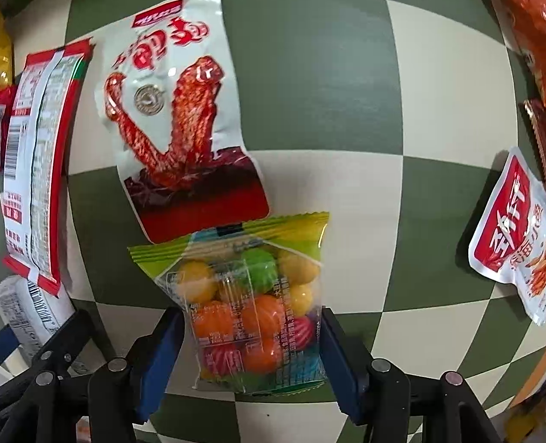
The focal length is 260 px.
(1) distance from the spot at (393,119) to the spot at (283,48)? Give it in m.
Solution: 0.052
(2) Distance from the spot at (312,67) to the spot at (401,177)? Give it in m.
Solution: 0.057
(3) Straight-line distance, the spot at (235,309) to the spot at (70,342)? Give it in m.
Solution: 0.094
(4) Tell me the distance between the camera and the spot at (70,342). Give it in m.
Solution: 0.098
